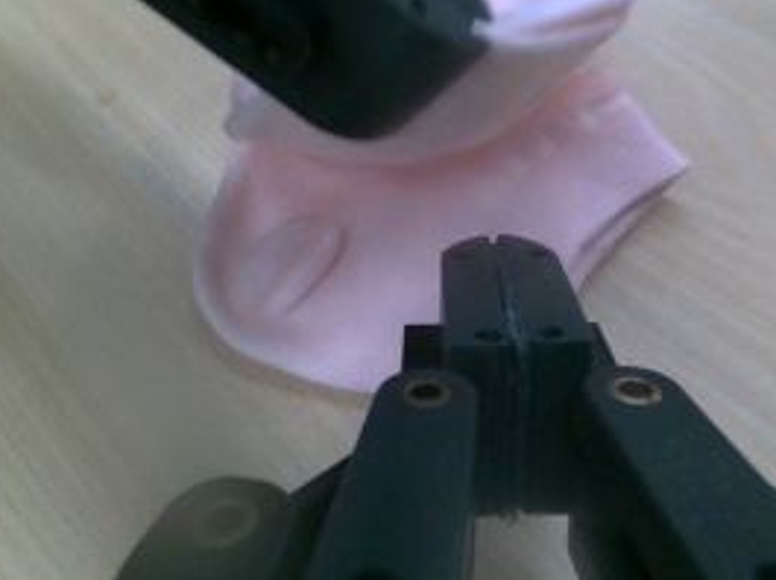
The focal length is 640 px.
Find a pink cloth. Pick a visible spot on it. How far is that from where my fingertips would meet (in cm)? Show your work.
Where the fingertips would meet: pixel (488, 288), depth ≈ 11.2 cm
Pink cloth: pixel (531, 156), depth ≈ 12.6 cm
Forward = object depth - fingertip depth = 12.6 - 11.2 = 1.4 cm
Right of the fingertips ≈ 1.0 cm
Down from the fingertips ≈ -2.5 cm
Distance = √(forward² + right² + down²) = √(1.4² + 1.0² + (-2.5)²) = 3.0 cm
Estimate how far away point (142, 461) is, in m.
0.12
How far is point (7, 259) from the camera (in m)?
0.14
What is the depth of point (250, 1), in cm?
6.8
